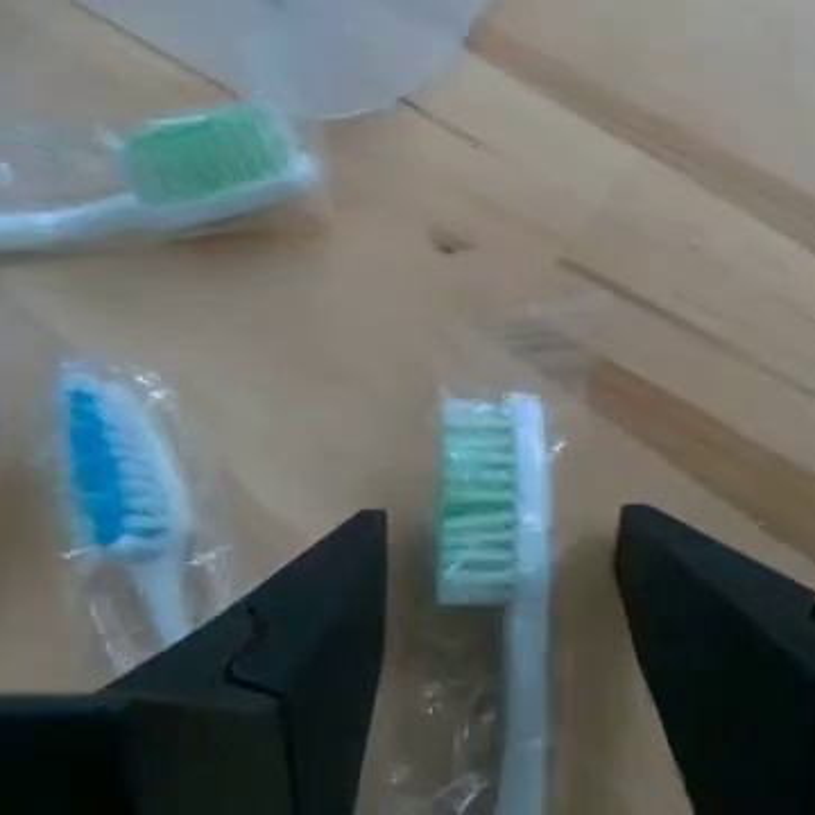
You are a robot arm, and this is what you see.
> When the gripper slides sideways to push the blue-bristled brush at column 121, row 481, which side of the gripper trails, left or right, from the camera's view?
Right
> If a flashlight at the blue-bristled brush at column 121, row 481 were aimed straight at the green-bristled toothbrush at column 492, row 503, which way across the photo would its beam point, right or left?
Right
